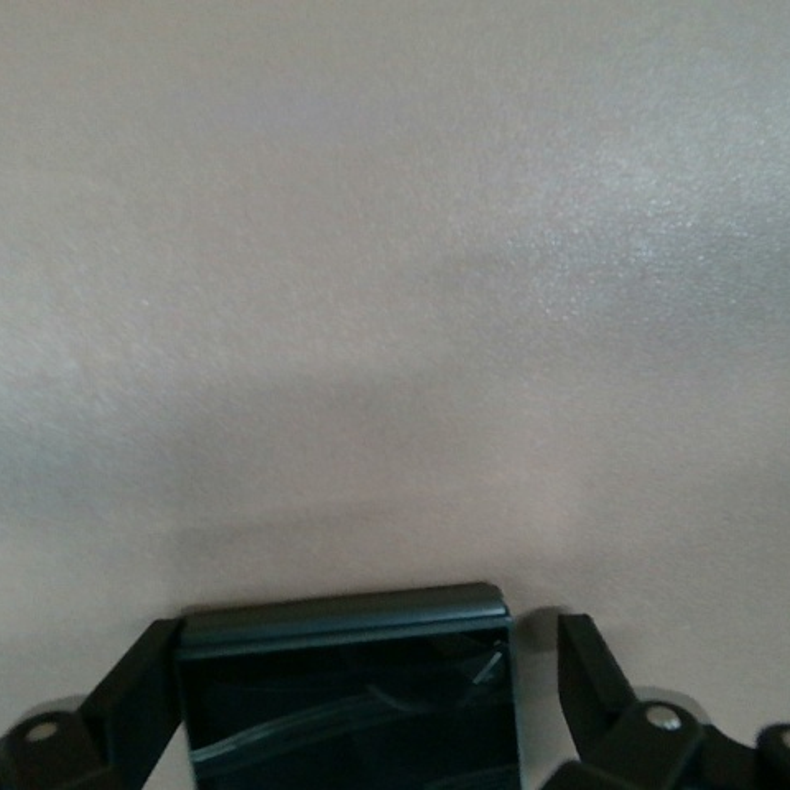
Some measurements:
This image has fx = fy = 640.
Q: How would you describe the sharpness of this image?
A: The image is somewhat soft and grainy, with little fine detail.
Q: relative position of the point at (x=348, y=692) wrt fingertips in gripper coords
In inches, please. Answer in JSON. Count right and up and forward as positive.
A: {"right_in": -0.2, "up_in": 0.0, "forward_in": -1.1}
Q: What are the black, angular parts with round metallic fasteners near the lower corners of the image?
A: They appear to be the fingers of a gripper.
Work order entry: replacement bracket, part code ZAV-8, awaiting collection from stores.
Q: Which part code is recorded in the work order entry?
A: ZAV-8
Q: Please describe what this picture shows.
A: The picture shows a dark, glossy rectangular object between two black gripper fingers, against a plain, pale greyish surface.
